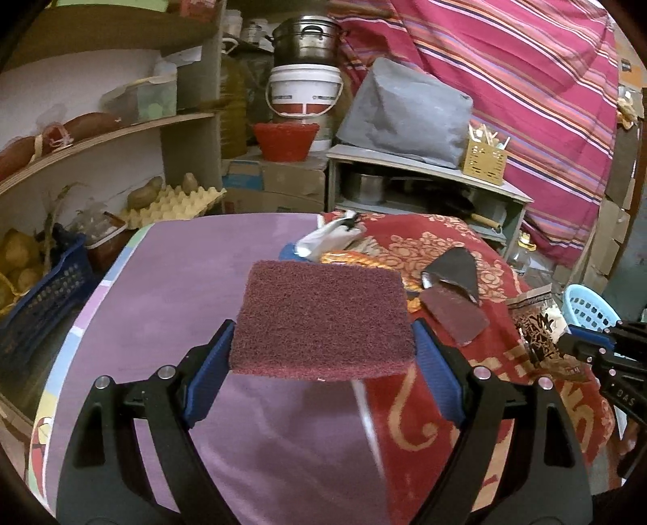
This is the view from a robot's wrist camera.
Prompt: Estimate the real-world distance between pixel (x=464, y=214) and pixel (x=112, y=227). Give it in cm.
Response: roughly 106 centimeters

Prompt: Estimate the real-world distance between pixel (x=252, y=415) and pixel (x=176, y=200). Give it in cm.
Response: roughly 70 centimeters

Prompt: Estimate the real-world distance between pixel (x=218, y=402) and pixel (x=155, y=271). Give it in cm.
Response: roughly 24 centimeters

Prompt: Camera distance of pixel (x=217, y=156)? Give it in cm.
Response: roughly 70 centimeters

